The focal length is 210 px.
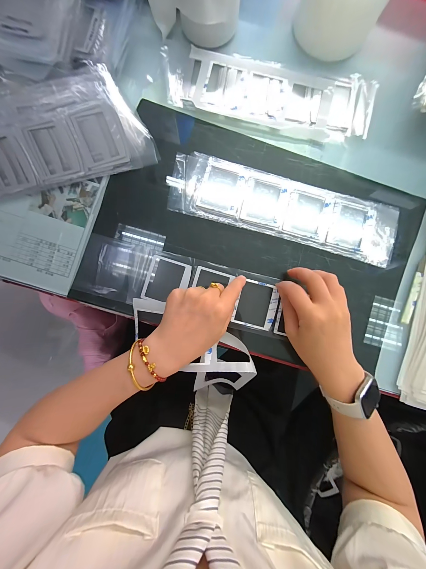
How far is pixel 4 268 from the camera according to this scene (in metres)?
0.31

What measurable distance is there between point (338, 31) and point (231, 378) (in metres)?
0.56

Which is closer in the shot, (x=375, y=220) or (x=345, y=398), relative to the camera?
(x=345, y=398)

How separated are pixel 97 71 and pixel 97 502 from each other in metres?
0.51

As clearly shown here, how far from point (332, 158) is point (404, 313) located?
25.5 centimetres

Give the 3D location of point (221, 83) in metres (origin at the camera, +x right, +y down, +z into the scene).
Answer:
(0.013, -0.305, 0.317)

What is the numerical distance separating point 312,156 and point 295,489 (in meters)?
0.77

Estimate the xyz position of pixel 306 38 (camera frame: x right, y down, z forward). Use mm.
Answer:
(142, -375, 318)

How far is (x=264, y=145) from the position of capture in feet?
1.03

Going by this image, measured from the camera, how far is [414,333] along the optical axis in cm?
29.9

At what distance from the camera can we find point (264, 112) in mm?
315

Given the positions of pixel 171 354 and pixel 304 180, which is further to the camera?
pixel 304 180

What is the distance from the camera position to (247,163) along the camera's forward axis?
31.4cm

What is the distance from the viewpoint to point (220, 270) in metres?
0.31

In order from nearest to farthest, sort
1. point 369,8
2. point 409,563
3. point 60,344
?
point 409,563
point 369,8
point 60,344

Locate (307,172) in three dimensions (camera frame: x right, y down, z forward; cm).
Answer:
(14.3, -16.9, 31.5)

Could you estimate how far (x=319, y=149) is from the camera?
1.053 ft

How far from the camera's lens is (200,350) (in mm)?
242

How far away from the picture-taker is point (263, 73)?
1.033ft

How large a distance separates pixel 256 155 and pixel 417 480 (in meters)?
1.05

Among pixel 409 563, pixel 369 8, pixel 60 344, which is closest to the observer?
pixel 409 563

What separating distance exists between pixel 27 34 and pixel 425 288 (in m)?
0.62

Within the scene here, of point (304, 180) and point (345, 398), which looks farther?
point (304, 180)
